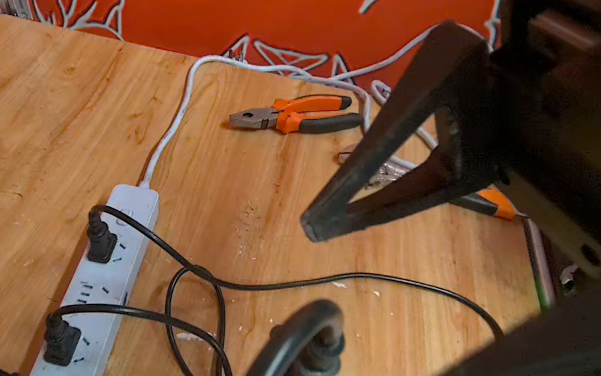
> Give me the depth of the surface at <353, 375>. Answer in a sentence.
The depth at the surface at <353, 375> is 35.0 cm.
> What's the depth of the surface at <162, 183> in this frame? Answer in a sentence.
The estimated depth of the surface at <162, 183> from the camera is 44.1 cm.
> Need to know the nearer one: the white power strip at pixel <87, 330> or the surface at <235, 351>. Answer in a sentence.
In the comparison between the white power strip at pixel <87, 330> and the surface at <235, 351>, the closer to the camera is the white power strip at pixel <87, 330>.
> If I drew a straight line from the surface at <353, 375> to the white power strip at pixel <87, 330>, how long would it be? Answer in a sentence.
A straight line from the surface at <353, 375> to the white power strip at pixel <87, 330> would be 21.1 cm long.
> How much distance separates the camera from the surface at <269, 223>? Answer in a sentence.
The distance from the camera to the surface at <269, 223> is 43.5 cm.
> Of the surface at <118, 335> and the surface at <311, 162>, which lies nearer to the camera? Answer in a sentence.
Of the surface at <118, 335> and the surface at <311, 162>, the shallower in depth is the surface at <118, 335>.
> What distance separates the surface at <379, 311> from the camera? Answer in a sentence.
As far as I can tell, the surface at <379, 311> is 39.4 cm from the camera.
